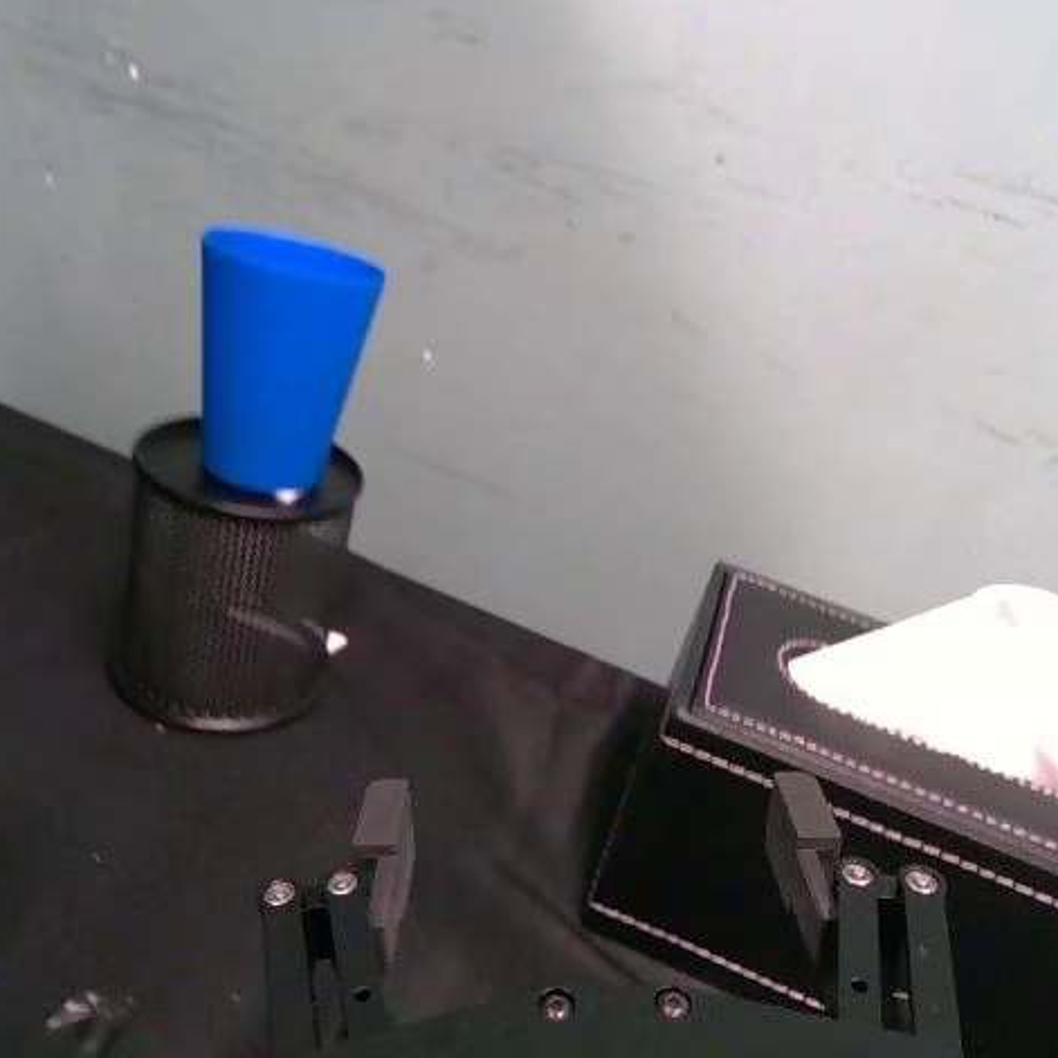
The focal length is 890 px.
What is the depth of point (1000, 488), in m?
0.61
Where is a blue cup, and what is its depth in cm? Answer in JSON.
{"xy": [290, 304], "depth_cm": 28.1}
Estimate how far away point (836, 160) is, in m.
0.58
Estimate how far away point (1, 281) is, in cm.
86.7
